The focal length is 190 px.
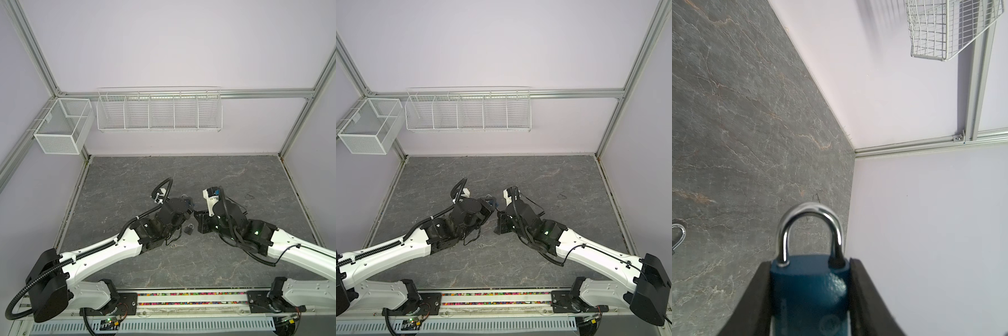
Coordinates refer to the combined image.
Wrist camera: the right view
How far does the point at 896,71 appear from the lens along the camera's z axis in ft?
1.850

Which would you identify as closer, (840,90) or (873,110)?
(840,90)

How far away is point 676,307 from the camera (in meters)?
0.197

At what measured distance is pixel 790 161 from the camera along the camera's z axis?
1.368 feet

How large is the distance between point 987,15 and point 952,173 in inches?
17.04

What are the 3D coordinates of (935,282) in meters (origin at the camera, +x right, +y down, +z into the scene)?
(0.263, 0.306, 0.603)

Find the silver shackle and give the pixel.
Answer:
[808, 226]

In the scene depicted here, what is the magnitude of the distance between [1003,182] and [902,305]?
1.484 feet

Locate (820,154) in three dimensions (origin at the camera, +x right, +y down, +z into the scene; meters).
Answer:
(-0.061, -0.038, 0.551)

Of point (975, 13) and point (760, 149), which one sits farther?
point (975, 13)

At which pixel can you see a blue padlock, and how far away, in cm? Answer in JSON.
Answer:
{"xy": [808, 288], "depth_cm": 7.5}

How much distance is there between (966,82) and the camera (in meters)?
0.578

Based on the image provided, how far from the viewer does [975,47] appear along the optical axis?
46.6 cm

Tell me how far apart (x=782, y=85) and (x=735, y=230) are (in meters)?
0.303

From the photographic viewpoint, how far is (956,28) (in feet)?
1.516

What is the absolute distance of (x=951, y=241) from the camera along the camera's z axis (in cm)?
63.6

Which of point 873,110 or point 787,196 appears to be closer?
point 787,196

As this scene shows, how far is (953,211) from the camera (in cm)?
66.8

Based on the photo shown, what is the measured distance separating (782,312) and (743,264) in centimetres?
26.7
